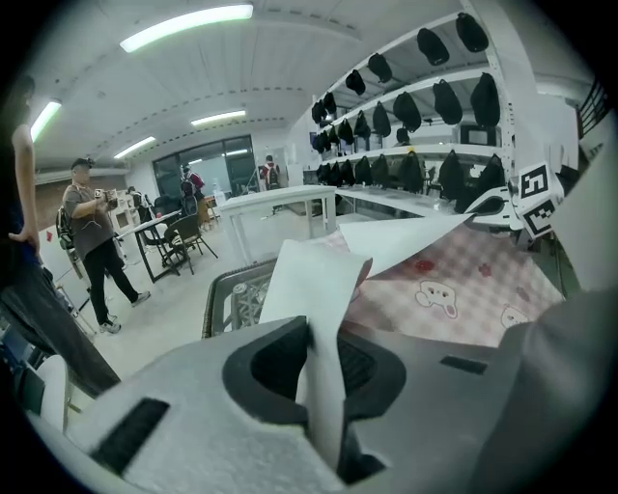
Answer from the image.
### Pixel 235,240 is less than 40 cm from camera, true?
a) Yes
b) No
b

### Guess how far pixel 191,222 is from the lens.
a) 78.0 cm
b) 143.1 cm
b

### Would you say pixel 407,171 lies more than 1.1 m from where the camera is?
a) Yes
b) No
b

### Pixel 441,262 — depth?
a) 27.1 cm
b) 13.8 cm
a

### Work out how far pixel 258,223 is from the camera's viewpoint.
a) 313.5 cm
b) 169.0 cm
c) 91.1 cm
a

